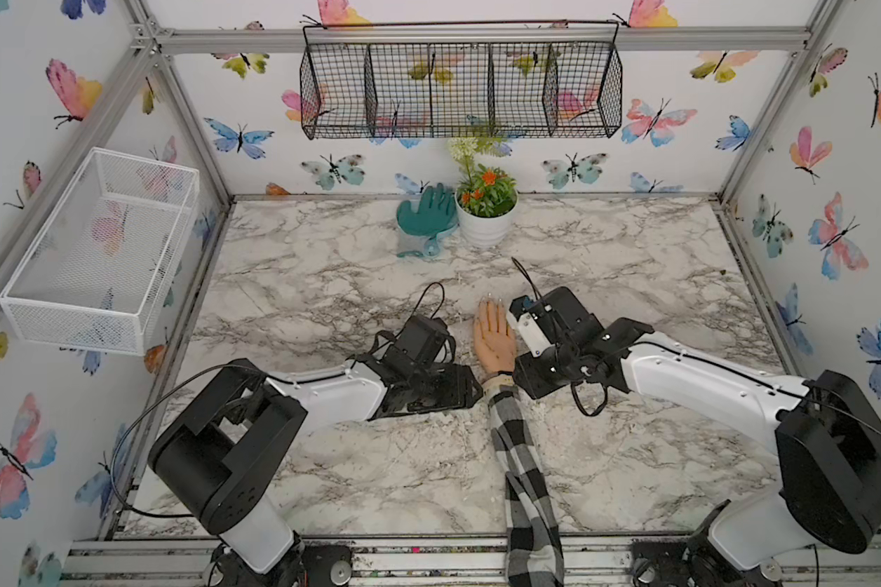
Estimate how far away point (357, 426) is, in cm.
89.3
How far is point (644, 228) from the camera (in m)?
1.176
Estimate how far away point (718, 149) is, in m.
1.176
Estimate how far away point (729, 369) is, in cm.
52.7
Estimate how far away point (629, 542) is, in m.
0.785
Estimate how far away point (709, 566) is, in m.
0.653
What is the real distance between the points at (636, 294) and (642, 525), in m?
0.430
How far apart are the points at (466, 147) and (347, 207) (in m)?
0.334
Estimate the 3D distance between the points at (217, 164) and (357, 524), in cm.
81.3
